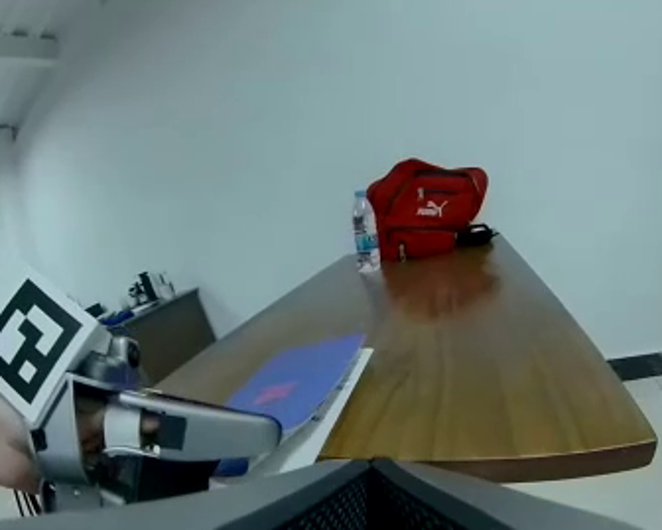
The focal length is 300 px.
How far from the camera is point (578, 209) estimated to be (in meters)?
0.83

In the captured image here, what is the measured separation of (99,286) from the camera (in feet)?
6.49

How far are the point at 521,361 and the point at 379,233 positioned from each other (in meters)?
0.66

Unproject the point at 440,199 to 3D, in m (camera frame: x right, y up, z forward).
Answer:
(0.305, 0.192, 0.820)

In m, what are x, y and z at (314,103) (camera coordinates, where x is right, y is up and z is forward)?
(-0.074, 0.615, 1.114)

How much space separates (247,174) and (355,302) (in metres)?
0.95

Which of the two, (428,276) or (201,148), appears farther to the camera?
(201,148)

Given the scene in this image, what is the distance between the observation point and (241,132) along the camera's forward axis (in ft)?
4.13

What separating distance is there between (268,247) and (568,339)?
122.3 cm

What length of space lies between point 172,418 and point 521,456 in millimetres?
214

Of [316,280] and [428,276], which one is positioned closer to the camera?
[428,276]

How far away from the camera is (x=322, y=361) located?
0.33 metres

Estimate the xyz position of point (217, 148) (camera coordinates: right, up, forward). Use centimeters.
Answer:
(-50.6, 52.4, 131.9)

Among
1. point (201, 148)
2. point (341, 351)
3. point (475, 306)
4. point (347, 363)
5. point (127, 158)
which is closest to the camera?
point (347, 363)

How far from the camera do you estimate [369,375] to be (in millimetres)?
298

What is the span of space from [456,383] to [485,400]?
3.8 centimetres

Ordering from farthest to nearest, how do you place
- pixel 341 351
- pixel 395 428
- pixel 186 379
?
pixel 186 379 → pixel 341 351 → pixel 395 428

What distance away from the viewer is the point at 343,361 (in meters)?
0.31

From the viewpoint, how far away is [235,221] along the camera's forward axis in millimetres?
1374

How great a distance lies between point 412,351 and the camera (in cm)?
31.9

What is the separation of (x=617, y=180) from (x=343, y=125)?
3.247ft

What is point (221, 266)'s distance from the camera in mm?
1472

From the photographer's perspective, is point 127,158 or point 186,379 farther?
point 127,158
